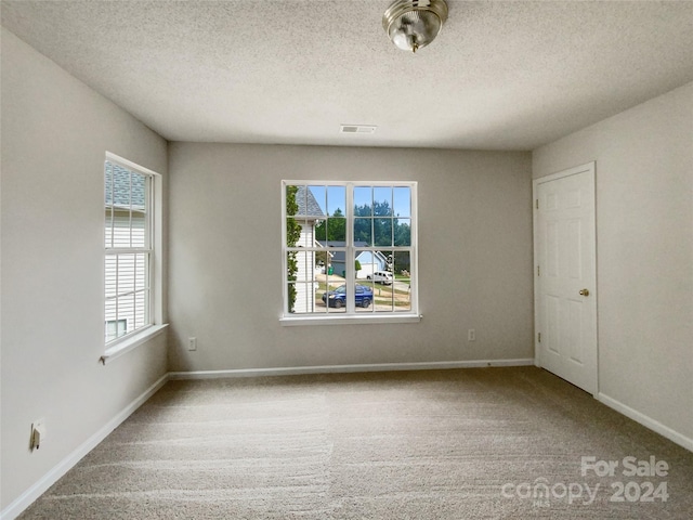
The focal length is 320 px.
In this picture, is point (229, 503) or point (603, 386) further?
point (603, 386)

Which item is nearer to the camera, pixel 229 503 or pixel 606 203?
pixel 229 503

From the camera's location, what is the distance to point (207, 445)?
7.30ft

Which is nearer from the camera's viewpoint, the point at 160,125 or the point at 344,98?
the point at 344,98

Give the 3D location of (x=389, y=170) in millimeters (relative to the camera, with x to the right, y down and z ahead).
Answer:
(469, -979, 3553)

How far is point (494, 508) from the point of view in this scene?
5.51ft

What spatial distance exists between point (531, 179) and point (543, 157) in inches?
10.2

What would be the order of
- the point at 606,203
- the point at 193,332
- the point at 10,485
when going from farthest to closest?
the point at 193,332 > the point at 606,203 > the point at 10,485

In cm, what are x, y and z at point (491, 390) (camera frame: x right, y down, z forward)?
(136, 122, 304)

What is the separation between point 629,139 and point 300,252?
304 centimetres

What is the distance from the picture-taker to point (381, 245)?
3660 mm

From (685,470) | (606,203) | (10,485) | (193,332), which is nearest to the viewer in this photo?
(10,485)

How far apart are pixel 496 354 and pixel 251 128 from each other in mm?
3496

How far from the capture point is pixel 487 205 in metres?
3.64

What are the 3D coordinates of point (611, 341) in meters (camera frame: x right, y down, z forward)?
(2.24, 0.69, 2.75)

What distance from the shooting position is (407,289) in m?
3.69

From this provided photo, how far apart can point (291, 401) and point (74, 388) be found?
5.06 feet

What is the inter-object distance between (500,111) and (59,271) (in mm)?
3278

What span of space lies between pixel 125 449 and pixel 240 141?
9.05 feet

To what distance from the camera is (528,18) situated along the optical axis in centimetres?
157

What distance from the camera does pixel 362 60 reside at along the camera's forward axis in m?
1.90

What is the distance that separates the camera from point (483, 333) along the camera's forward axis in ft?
12.0

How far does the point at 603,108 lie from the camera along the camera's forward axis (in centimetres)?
255
